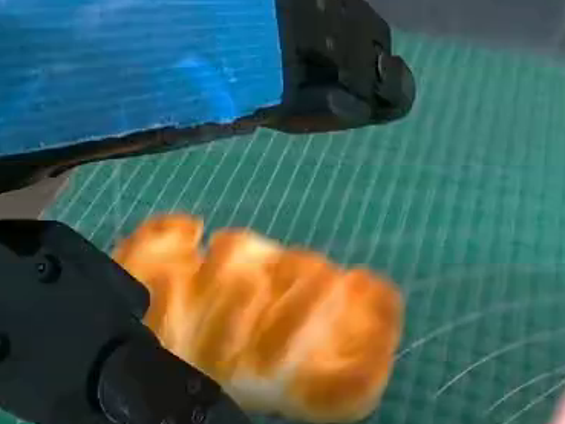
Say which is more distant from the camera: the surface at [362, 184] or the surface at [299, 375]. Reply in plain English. I'd go with the surface at [362, 184].
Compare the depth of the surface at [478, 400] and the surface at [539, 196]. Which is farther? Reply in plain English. The surface at [539, 196] is more distant.
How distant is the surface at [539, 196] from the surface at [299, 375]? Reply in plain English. They're about 0.162 m apart.
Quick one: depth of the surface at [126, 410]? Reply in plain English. Somewhere near 0.090 m.
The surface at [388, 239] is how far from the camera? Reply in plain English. Close to 0.270 m.
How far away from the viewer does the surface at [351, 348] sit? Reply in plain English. I'd estimate 0.193 m.
